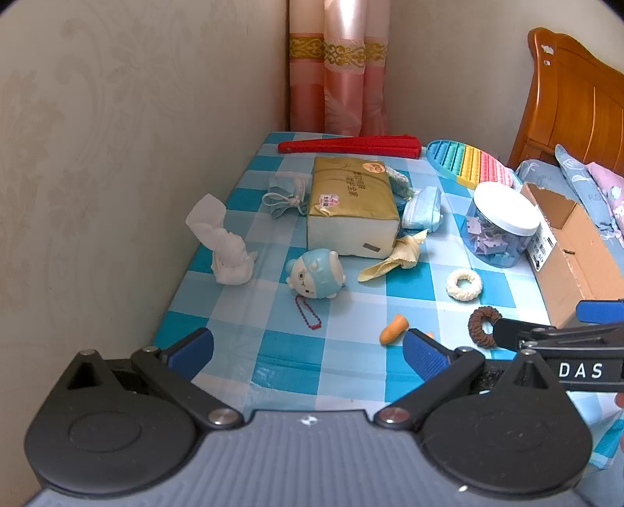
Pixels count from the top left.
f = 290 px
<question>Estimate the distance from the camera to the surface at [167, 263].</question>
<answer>Approximately 10.8 inches.</answer>
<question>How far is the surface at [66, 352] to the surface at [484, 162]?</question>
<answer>Approximately 28.2 inches.</answer>
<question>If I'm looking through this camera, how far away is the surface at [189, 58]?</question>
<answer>Looks like 8.9 inches.</answer>
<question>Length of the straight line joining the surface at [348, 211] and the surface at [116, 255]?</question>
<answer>I get 8.6 inches.</answer>
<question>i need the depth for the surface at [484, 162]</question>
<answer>Looks like 20.3 inches.</answer>
